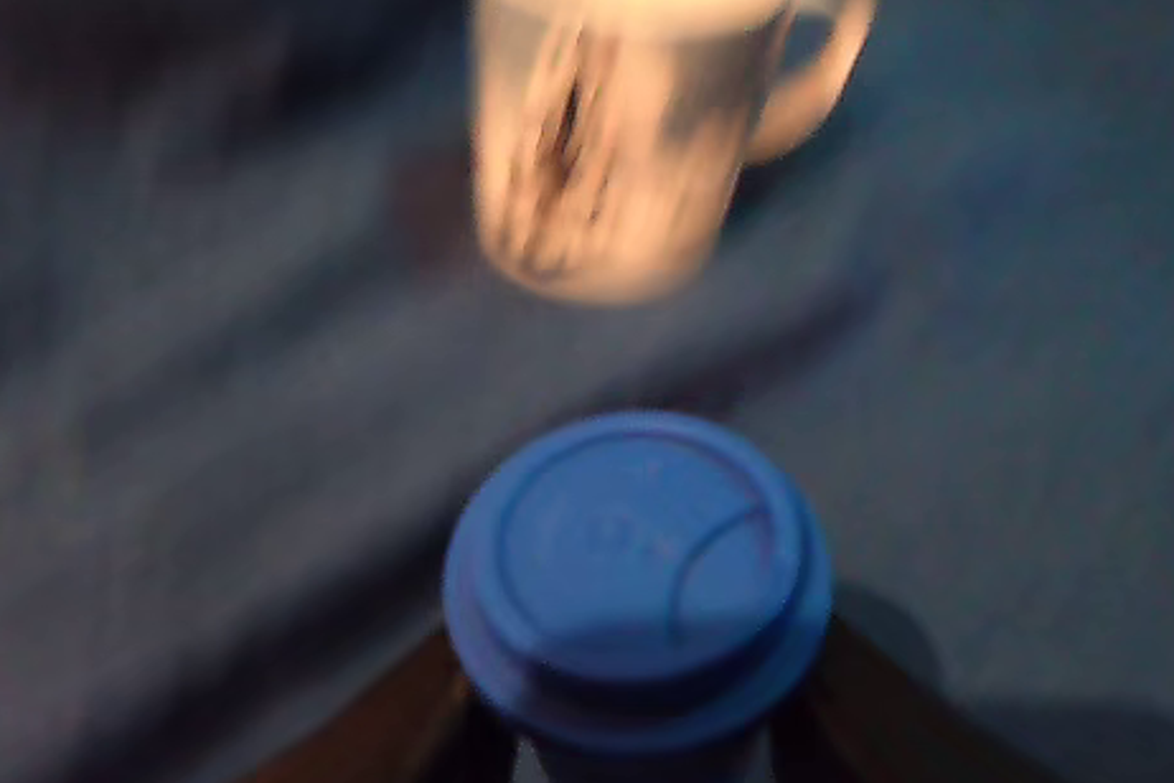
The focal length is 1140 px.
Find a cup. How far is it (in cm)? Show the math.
Location: (636, 593)
Edges: (520, 449), (756, 736)
Size in pixels = sqrt((756 - 520)**2 + (736 - 449)**2) = 372 px
Real size ~ 3.3 cm
Depth = focal length * real size / size in pixels = 1140 * 3.3 / 372 = 10.1 cm
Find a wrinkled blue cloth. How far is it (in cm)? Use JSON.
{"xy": [156, 364], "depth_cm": 25.1}
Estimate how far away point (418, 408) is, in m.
0.249
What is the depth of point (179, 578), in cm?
21.0
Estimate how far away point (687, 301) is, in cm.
28.8
